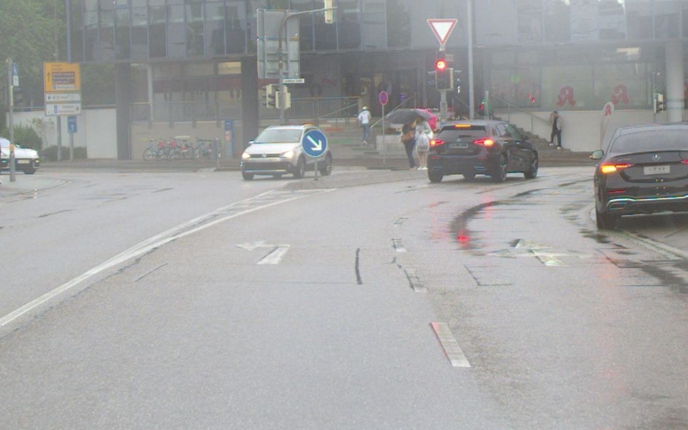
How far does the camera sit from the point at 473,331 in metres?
15.9

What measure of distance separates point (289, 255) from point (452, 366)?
1103 cm

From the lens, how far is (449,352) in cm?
1436

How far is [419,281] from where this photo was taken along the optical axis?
20407mm

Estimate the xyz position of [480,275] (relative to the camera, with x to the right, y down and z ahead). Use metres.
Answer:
(1.43, 0.62, 22.08)

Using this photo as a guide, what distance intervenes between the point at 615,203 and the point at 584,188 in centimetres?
208

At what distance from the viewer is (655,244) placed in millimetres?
26817

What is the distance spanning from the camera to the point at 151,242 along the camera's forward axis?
27.0m

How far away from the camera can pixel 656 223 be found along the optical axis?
2708 cm

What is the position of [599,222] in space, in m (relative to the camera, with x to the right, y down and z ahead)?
(3.27, 0.10, 27.13)

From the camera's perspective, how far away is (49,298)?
1825cm

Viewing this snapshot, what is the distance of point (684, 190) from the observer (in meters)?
29.0

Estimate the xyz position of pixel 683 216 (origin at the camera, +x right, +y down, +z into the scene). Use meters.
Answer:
(4.31, 0.02, 26.99)

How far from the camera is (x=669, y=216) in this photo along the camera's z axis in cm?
2699
